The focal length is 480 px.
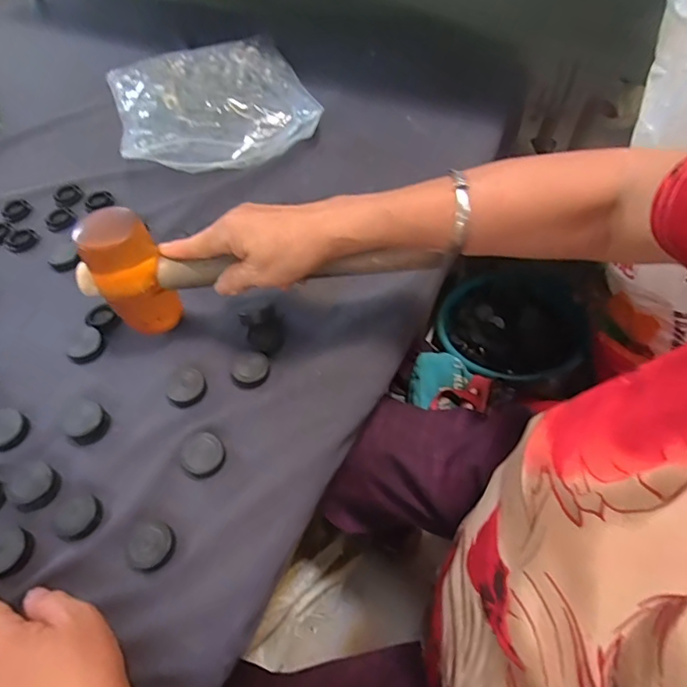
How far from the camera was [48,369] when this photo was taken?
434 mm

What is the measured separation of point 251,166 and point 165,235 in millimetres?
144

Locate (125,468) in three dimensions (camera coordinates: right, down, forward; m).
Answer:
(-0.175, 0.100, 0.386)

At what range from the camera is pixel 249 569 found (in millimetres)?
349

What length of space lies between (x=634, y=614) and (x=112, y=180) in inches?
24.88

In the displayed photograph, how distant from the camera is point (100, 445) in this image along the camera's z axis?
39.9 cm

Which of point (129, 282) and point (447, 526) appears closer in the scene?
point (129, 282)

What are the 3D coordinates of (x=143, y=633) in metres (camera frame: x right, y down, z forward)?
(-0.132, 0.191, 0.316)

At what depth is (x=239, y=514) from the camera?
368 mm

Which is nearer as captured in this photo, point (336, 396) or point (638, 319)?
point (336, 396)

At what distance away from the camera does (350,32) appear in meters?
0.869

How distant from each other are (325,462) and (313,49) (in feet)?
2.818

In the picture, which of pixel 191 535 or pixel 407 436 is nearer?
pixel 191 535

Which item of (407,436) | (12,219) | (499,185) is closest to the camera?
(499,185)

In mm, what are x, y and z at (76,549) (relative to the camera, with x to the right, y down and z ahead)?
(-194, 150, 350)

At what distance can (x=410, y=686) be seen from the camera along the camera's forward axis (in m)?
0.389

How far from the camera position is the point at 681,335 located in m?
0.536

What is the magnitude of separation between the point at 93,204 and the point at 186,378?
0.924 ft

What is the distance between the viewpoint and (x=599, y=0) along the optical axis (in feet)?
1.728

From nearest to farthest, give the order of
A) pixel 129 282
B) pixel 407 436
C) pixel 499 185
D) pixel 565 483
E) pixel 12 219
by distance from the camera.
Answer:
pixel 565 483, pixel 499 185, pixel 129 282, pixel 407 436, pixel 12 219

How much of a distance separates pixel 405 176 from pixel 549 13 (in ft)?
0.874

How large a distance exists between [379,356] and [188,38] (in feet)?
2.164

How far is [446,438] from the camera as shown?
0.461 m
